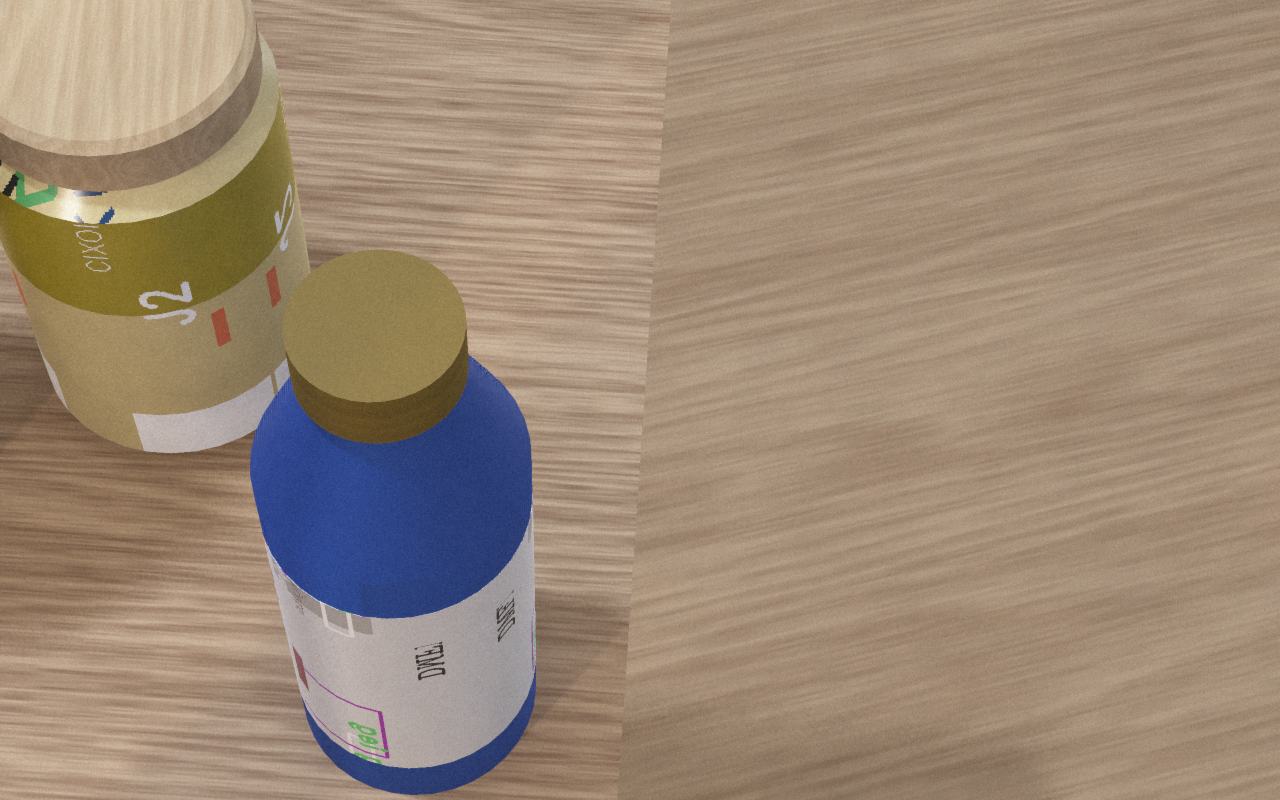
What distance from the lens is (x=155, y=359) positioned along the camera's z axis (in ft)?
1.553

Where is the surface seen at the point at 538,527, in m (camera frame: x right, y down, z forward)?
(-0.023, 0.029, 0.506)

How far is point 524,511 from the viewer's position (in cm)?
40.3

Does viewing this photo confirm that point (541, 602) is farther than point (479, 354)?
No

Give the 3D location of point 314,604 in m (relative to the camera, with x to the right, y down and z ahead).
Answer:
(-0.059, 0.037, 0.403)

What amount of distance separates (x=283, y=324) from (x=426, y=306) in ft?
0.077

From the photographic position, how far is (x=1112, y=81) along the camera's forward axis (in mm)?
1541

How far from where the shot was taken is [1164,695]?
1298 millimetres

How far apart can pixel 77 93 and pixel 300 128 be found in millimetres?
143

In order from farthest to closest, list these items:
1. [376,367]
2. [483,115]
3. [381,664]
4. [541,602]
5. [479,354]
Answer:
1. [483,115]
2. [479,354]
3. [541,602]
4. [381,664]
5. [376,367]

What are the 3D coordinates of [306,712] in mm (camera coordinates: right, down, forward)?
(-71, 66, 473)

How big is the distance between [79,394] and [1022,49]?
1154 mm

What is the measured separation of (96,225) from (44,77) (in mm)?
30

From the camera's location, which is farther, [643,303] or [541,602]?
[643,303]

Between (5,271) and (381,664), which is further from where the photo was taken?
(5,271)

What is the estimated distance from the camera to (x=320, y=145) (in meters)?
0.561

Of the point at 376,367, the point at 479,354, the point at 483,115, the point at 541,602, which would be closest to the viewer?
the point at 376,367

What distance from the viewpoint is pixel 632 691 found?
4.228ft

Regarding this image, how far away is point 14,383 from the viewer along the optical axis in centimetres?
52.2

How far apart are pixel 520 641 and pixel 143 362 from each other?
0.105 m

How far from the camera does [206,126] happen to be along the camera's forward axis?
42.5 centimetres

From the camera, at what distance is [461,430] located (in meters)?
0.378

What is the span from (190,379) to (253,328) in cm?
1.8
